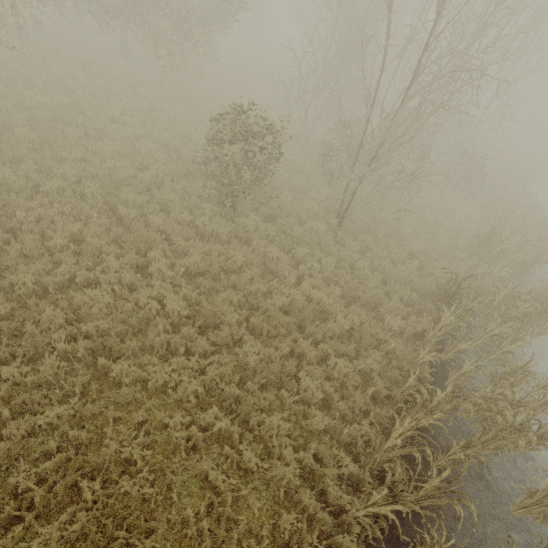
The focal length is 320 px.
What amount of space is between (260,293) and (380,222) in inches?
306

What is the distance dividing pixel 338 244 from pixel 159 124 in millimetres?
9128

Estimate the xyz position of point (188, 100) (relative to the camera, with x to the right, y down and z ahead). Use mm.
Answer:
(-4623, -9287, 17356)

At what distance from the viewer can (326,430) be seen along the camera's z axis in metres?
6.34

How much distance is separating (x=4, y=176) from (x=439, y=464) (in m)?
12.2

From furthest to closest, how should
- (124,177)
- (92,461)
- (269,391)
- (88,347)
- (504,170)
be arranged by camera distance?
(504,170) > (124,177) > (269,391) > (88,347) > (92,461)

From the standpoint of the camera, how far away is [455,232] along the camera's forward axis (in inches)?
651

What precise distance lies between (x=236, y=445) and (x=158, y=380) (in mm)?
1816

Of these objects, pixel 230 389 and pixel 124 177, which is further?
pixel 124 177

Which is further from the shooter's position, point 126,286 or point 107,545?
point 126,286

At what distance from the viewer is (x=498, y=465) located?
7115 mm

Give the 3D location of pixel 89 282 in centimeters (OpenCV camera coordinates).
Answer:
(-419, 21, 715)

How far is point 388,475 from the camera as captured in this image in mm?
4819

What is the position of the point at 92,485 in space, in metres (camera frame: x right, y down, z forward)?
(-2.67, 3.11, 4.53)

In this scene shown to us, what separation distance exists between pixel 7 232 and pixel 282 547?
28.6ft

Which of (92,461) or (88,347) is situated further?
(88,347)

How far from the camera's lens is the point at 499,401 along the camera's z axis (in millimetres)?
6922

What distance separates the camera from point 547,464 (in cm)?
762

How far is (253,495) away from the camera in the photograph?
5.06 metres

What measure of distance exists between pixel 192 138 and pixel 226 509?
14.0 metres

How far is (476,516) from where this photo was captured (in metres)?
4.45

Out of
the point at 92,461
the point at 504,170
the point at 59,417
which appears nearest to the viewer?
the point at 92,461

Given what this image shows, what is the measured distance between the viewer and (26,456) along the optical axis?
4.53 meters
